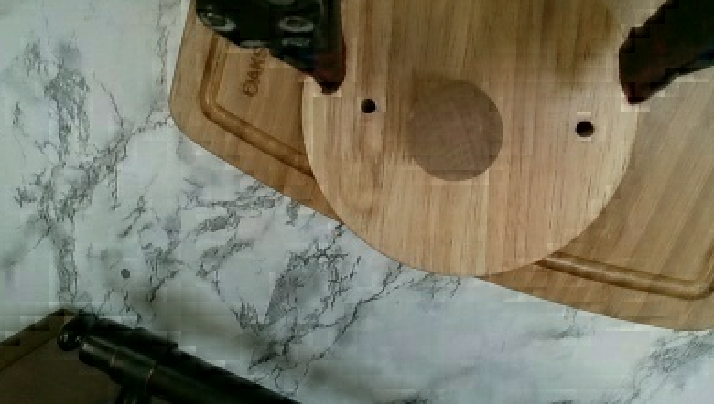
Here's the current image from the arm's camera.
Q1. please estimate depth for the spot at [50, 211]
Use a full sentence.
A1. Relative to the camera, the spot at [50, 211] sits at a depth of 34.5cm.

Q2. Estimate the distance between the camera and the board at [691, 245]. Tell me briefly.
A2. The board at [691, 245] is at a depth of 25.9cm.

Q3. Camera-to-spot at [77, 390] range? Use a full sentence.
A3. From where the picture was taken, the spot at [77, 390] is about 29.7cm away.

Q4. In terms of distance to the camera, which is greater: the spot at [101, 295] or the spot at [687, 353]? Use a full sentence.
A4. Checking the spot at [101, 295] against the spot at [687, 353], the farther from the camera turns out to be the spot at [101, 295].

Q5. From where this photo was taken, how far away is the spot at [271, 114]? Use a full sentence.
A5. The distance from the camera to the spot at [271, 114] is 28.1cm.

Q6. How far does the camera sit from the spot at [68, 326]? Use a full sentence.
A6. The estimated depth of the spot at [68, 326] from the camera is 25.8cm.

